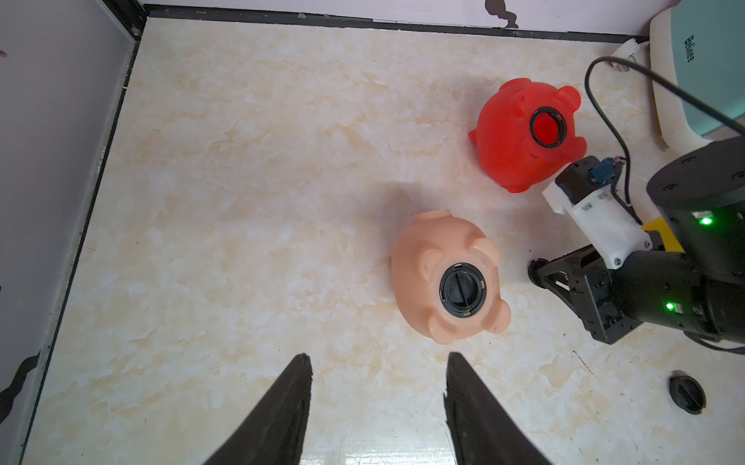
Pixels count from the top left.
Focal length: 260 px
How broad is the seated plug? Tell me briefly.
0.042 m
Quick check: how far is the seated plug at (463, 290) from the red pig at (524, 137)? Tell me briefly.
Around 0.172 m.
